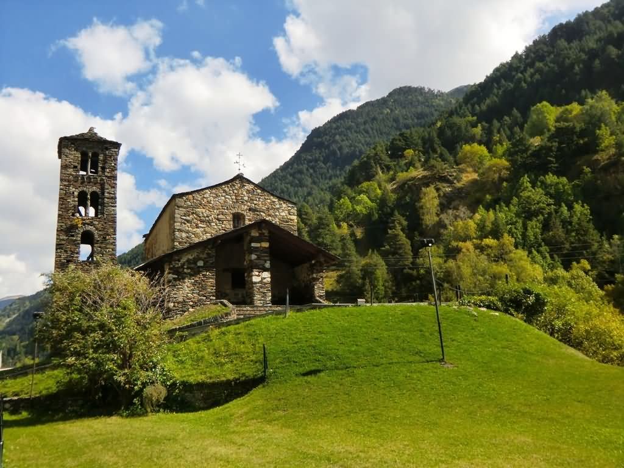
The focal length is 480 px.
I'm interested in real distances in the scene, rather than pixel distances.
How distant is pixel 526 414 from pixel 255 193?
24891 millimetres

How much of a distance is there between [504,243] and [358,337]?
183ft

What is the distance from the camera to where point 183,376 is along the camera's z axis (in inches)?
701

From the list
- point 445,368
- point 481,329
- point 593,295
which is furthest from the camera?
point 593,295

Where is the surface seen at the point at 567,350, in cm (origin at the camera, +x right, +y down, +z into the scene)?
(1129, 516, 2105)

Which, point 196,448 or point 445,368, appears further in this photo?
point 445,368

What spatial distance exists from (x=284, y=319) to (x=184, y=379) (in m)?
5.80

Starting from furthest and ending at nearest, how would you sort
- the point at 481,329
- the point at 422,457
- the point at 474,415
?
the point at 481,329
the point at 474,415
the point at 422,457

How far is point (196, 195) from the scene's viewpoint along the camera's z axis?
32.4 m

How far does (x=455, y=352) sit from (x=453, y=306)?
5915 mm

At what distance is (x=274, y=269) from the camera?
30750mm

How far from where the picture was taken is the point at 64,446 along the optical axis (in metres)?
12.5

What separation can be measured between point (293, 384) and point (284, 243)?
13.1 m

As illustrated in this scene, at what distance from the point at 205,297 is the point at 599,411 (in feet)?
62.2

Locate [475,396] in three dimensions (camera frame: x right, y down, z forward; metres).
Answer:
(5.04, 5.01, 14.69)

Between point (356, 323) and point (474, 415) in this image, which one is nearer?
point (474, 415)

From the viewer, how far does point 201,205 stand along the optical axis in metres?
32.4

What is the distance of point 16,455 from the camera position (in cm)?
1168

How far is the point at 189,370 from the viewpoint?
18281mm

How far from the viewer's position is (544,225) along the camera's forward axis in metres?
77.8

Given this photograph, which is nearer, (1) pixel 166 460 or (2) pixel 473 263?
(1) pixel 166 460

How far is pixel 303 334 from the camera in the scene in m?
20.1

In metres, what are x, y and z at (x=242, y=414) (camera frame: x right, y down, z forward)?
(-2.15, 5.60, 14.82)
